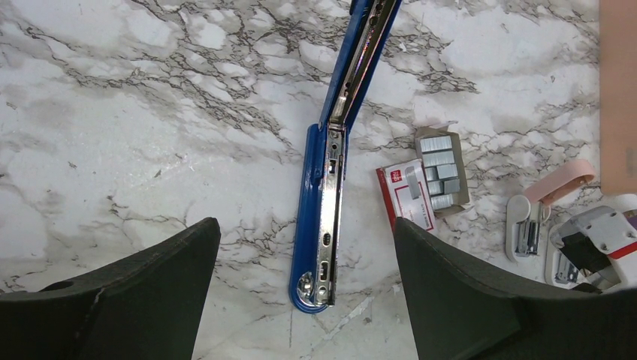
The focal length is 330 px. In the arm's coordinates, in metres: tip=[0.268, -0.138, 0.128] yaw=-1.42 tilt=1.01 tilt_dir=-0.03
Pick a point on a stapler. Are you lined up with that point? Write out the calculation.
Stapler: at (312, 274)
Going straight down, the gripper lands at: (270, 223)
Gap right in the image: about 0.029 m
Gap up in the image: about -0.038 m
Image right, in the arm's axes = (cos(yaw), sin(yaw)) = (cos(-1.42), sin(-1.42)) = (0.150, -0.989)
Image up, in the arm's axes = (-sin(yaw), cos(yaw)) = (0.989, 0.150)
Move = gap right * image right + gap up * image up = 0.029 * (0.150, -0.989) + (-0.038) * (0.989, 0.150) = (-0.033, -0.034) m
Goal = tip + move = (0.268, -0.138) + (-0.033, -0.034) = (0.235, -0.172) m
Distance to move = sqrt((-0.033)^2 + (-0.034)^2) = 0.047 m
Lined up (within 0.02 m)? 0.047 >= 0.02, so no
